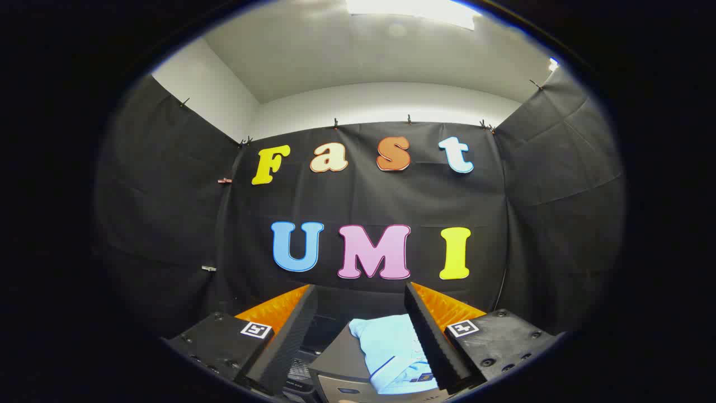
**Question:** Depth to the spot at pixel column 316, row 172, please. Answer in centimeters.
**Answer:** It's roughly 106.6 cm from the lens.

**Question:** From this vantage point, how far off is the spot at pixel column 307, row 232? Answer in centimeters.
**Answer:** Roughly 94.5 cm from the viewpoint.

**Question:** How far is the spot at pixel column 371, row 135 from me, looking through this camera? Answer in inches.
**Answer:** Around 43.3 in.

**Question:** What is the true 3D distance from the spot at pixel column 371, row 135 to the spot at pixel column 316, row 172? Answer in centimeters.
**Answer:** I get 44.3 cm.

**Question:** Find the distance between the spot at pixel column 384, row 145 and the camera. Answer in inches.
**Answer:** I'd estimate 41.3 in.

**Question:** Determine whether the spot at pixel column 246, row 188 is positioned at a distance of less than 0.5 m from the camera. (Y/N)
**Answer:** N.

